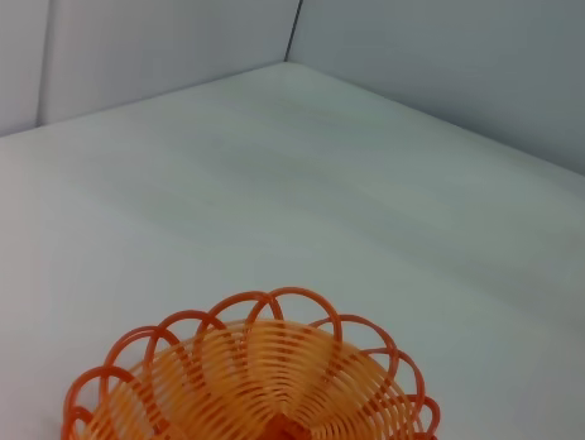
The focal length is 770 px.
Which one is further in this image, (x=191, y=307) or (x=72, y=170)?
(x=72, y=170)

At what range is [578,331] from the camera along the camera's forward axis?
1.607 ft

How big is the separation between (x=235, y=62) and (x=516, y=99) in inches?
11.38

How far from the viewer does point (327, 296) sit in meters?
0.448

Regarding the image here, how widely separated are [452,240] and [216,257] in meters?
0.194

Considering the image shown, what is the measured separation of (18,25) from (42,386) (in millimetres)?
257

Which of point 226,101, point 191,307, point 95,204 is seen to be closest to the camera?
point 191,307

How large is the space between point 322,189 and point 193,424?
0.301 m

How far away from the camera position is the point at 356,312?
442 mm

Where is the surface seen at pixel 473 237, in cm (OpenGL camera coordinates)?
(13.5, -1.3, -57.6)

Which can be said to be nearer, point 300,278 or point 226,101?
point 300,278

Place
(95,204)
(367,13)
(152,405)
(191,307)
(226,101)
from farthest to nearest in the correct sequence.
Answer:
(367,13)
(226,101)
(95,204)
(191,307)
(152,405)

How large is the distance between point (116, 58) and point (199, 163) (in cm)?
10.6

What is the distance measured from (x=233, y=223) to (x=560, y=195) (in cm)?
35.2

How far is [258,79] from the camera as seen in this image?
780 millimetres

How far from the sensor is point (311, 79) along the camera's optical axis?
829 mm

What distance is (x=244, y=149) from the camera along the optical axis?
0.610 meters

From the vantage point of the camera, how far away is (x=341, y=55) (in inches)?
33.25

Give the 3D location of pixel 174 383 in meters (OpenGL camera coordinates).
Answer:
(-0.048, -0.067, -0.311)

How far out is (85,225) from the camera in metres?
0.449

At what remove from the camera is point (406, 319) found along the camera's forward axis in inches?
17.72

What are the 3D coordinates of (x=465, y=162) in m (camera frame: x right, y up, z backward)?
(0.162, 0.054, -0.721)

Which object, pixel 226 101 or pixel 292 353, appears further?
pixel 226 101
